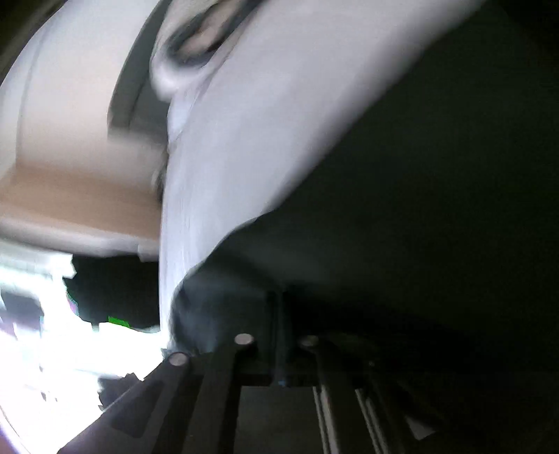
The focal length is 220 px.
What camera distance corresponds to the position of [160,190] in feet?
5.75

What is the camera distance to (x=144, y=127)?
4.568 feet

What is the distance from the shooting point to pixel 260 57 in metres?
0.32

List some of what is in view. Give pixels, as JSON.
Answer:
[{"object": "white sheet", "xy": [244, 140]}, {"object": "pants", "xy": [436, 209]}]

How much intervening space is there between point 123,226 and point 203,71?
1.38 meters

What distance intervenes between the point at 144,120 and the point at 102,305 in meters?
1.48

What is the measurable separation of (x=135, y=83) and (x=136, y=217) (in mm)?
1174

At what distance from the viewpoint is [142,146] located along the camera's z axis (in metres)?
1.59

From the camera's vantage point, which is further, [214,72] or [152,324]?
[152,324]

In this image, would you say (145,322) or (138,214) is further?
(138,214)

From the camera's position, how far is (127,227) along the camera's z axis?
1454mm

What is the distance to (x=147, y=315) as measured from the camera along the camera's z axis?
974mm

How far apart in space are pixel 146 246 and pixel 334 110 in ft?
5.68

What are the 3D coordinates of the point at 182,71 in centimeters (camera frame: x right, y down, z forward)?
(-37.9, -66.6, 57.8)

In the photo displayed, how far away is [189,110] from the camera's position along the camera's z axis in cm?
100.9

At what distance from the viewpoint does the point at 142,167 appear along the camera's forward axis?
1721mm

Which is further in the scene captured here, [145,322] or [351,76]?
[145,322]

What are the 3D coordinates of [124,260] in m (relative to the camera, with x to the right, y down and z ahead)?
(-0.929, 0.108, 1.050)
